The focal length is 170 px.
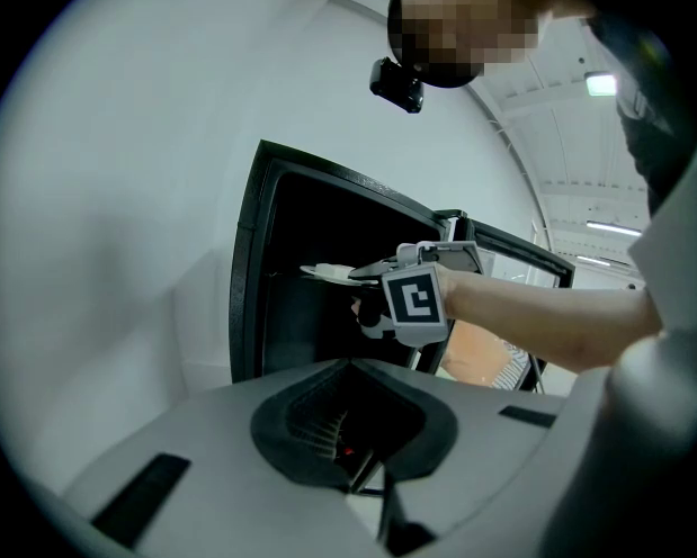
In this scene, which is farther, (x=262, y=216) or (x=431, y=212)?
(x=431, y=212)

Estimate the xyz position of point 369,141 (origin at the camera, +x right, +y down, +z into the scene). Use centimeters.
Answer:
(10.2, -67.2, 68.8)

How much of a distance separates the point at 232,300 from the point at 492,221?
5.927 feet

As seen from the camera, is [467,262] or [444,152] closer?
[467,262]

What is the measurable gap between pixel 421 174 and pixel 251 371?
1118mm

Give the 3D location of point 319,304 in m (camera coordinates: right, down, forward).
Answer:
(-0.104, 0.090, 0.595)

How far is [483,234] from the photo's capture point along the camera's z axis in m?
0.266

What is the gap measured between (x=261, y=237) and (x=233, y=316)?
118 millimetres

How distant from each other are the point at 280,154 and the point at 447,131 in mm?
1263

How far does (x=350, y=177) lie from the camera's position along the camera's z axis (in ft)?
0.770

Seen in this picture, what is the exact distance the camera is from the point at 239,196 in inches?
22.22

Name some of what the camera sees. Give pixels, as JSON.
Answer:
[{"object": "plate", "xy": [339, 280]}]

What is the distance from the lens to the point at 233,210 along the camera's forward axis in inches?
22.44

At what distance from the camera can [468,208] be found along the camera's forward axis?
3.397 ft

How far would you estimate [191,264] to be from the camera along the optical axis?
1.794 ft

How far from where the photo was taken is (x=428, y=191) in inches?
34.60

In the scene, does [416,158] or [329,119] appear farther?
[416,158]

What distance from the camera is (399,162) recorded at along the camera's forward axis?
2.528 ft
